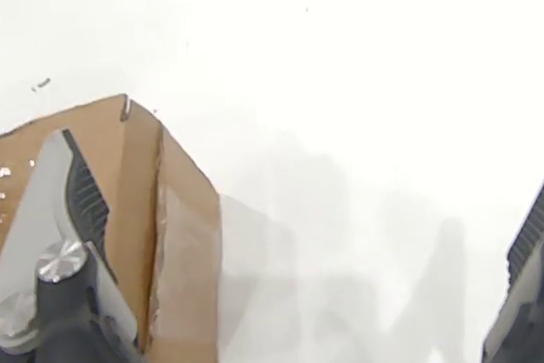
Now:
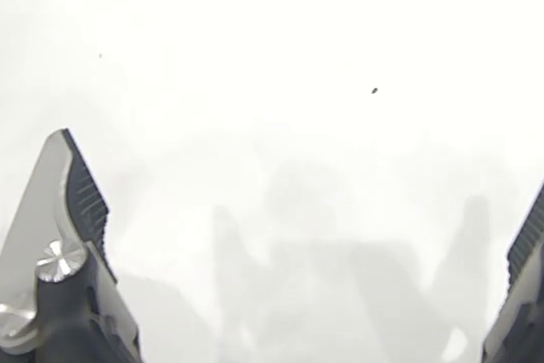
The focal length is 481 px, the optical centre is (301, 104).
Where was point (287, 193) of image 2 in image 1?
[491, 193]
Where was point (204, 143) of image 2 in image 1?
[409, 120]
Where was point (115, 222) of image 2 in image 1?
[305, 169]
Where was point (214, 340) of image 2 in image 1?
[397, 313]
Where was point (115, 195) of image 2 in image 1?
[308, 143]
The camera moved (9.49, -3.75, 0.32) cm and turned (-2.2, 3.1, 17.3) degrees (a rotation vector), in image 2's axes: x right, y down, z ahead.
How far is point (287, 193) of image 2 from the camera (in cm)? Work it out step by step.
Same point in image 1: (491, 193)
Lens distortion: small
With the camera's turn undone = (491, 193) rotated by (2.2, -3.1, -17.3) degrees = (476, 118)
Parallax in x = 476 − 287 = 189 px
Pixels from centre = 476 − 301 = 175 px
Depth = (focal length × move right − pixels from centre × move ahead) / parallax = (481 × 9.49 − 175 × 0.32) / 189 = (4564.69 − 56) / 189 = 4508.69 / 189 = 23.9 cm
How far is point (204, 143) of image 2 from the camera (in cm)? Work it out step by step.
Same point in image 1: (409, 120)
Lens distortion: small
With the camera's turn undone = (409, 120) rotated by (2.2, -3.1, -17.3) degrees = (380, 73)
Parallax in x = 380 − 204 = 176 px
Pixels from centre = 380 − 301 = 79 px
Depth = (focal length × move right − pixels from centre × move ahead) / parallax = (481 × 9.49 − 79 × 0.32) / 176 = (4564.69 − 25.28) / 176 = 4539.41 / 176 = 25.8 cm
